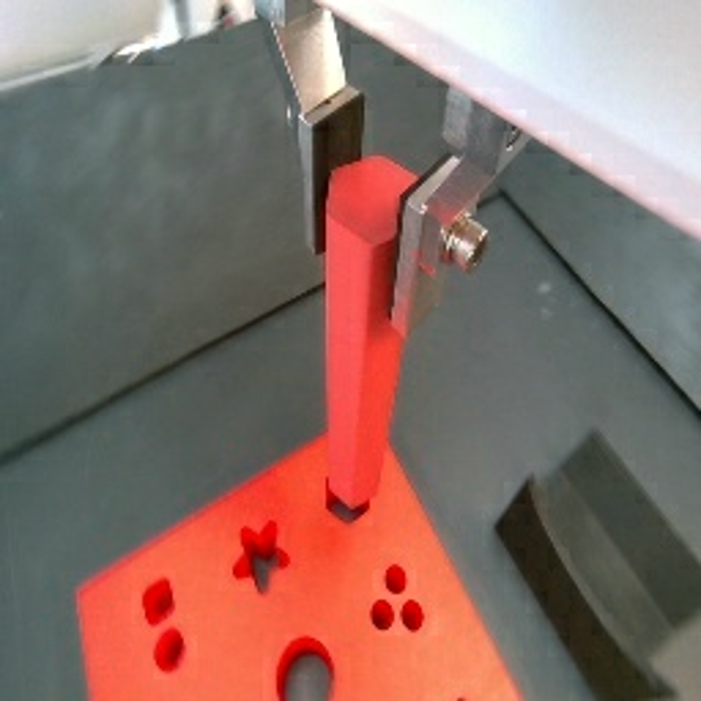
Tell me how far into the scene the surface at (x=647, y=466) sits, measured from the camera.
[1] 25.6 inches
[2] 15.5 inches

2

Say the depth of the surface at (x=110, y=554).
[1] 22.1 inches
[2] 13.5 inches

2

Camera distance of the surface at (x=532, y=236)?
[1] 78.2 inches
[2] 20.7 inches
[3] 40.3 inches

2

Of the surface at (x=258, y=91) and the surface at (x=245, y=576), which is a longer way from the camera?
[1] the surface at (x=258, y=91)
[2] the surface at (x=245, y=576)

1

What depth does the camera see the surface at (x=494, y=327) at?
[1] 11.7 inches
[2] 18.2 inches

2

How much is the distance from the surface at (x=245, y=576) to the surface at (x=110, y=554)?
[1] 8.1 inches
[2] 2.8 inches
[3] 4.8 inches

3

